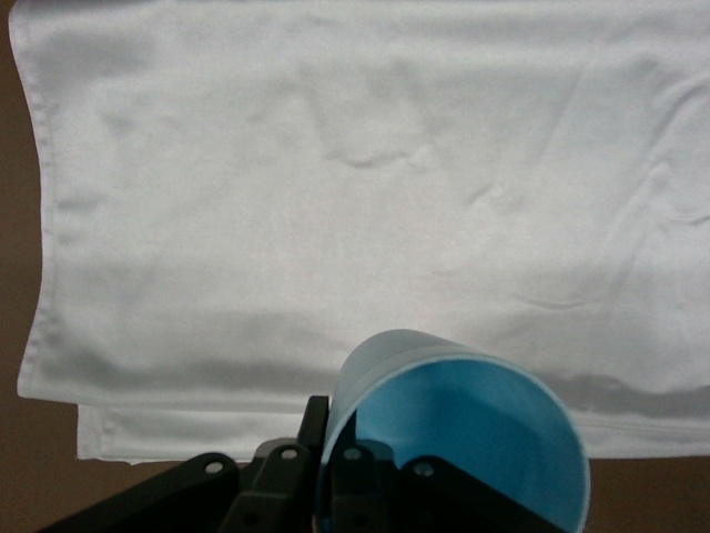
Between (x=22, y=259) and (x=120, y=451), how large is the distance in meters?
0.172

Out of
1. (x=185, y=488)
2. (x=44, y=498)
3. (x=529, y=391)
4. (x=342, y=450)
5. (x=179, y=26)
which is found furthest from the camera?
(x=44, y=498)

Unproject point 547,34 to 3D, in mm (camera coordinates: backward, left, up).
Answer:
(-320, -142, 177)

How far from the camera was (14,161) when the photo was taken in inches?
13.35

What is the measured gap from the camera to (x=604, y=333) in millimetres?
327

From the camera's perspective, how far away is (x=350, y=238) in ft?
1.089

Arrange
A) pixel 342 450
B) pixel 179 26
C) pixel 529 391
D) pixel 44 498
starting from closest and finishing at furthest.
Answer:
pixel 342 450 → pixel 529 391 → pixel 179 26 → pixel 44 498

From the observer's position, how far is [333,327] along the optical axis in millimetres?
333

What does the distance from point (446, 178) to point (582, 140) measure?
0.351ft

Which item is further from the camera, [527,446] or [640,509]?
[640,509]

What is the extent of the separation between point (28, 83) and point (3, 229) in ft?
0.377

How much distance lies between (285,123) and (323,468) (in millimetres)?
273

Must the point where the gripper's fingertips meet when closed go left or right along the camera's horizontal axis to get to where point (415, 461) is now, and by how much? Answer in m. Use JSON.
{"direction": "right", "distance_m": 0.026}

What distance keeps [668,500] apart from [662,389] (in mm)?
90

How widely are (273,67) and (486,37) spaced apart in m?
0.162

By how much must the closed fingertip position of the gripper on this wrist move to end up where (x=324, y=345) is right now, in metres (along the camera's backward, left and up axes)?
(-0.168, 0.016, 0.005)

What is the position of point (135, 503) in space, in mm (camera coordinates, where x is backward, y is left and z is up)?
(-95, 50, -52)

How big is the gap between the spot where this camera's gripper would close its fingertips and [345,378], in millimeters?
23

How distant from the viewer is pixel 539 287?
12.91 inches

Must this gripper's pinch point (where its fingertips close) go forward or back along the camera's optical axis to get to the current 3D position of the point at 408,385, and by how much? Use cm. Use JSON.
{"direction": "forward", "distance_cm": 3.4}

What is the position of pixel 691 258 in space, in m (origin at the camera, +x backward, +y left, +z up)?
(-0.325, -0.254, 0.010)

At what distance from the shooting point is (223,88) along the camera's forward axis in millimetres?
328

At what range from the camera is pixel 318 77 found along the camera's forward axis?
32.6cm

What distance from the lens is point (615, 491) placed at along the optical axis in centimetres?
33.5

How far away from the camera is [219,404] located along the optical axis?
0.333 meters

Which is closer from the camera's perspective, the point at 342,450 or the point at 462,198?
the point at 342,450

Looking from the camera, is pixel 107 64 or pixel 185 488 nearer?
pixel 185 488
